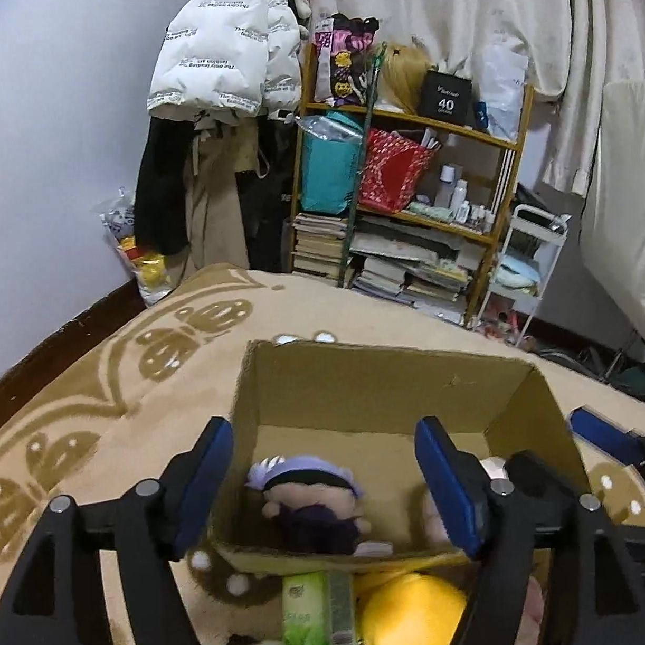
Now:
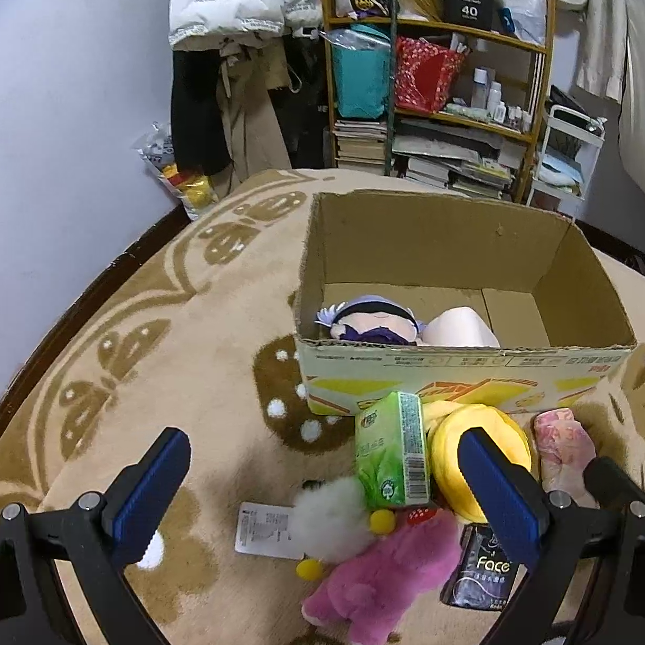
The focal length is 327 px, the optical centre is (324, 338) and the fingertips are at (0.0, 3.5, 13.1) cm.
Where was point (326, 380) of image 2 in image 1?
[248, 562]
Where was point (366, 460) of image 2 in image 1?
[293, 627]
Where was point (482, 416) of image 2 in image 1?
[415, 596]
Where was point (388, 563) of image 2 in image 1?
out of view
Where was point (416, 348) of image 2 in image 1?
[344, 559]
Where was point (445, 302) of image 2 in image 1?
[388, 452]
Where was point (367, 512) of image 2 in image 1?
out of view
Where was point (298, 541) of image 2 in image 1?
out of view
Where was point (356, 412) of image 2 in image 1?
[284, 576]
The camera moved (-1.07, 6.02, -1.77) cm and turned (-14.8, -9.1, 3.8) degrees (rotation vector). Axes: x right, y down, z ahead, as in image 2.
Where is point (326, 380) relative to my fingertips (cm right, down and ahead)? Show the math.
Match in image 1: (248, 562)
Lens distortion: too large to triangulate
Estimated depth ~ 19.8 cm
Right of the camera = (x - centre x) * depth / focal length = (326 - 324) * 19.8 / 327 = 0.1 cm
Down from the camera = (y - centre y) * depth / focal length = (380 - 338) * 19.8 / 327 = 2.5 cm
From the fingertips = (right, down, depth) - fingertips = (0.1, 2.5, 19.8) - (0.0, 3.5, 13.1) = (0.1, -1.0, 6.7) cm
Between the fingers? no
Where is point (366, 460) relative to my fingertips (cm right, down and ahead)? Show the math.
Match in image 1: (293, 627)
Lens distortion: too large to triangulate
Estimated depth ~ 20.2 cm
Right of the camera ~ 2.8 cm
Down from the camera ~ 8.0 cm
From the fingertips = (right, down, depth) - fingertips = (2.8, 8.0, 20.2) - (0.0, 3.5, 13.1) = (2.8, 4.5, 7.1) cm
Between the fingers? no
